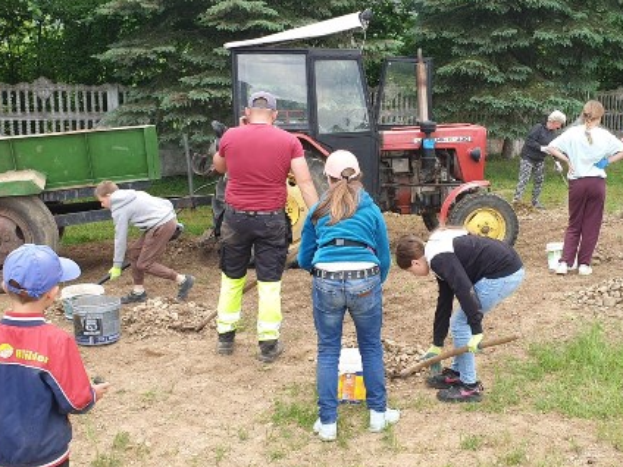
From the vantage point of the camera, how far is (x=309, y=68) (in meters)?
7.38

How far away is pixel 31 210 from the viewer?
23.3ft

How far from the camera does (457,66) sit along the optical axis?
1498cm

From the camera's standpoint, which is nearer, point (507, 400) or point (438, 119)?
point (507, 400)

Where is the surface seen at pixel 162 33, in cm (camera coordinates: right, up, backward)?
(-257, 346, -1265)

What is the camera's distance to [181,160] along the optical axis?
581 inches

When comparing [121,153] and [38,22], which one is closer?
[121,153]

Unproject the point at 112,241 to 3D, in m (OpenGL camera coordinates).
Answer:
(-2.56, -0.10, -9.53)

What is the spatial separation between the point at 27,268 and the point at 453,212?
5756mm

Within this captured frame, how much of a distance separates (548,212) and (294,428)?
7.73m

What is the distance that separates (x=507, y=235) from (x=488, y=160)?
1001 centimetres

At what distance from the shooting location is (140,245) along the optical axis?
6.69 m

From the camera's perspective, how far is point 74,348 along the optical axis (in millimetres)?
2595

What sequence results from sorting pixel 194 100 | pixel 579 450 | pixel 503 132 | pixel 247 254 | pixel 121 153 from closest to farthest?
1. pixel 579 450
2. pixel 247 254
3. pixel 121 153
4. pixel 194 100
5. pixel 503 132

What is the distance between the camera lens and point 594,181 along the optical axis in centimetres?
674

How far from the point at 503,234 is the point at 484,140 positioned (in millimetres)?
1248

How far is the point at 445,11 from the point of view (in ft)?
51.2

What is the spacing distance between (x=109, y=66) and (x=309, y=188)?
37.0 ft

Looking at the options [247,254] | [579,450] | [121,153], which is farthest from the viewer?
[121,153]

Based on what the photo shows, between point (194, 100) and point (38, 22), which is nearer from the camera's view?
point (194, 100)

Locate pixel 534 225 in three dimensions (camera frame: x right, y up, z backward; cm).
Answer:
(302, 11, -990)

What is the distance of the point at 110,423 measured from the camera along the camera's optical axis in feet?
14.2

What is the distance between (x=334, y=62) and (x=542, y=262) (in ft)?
10.1
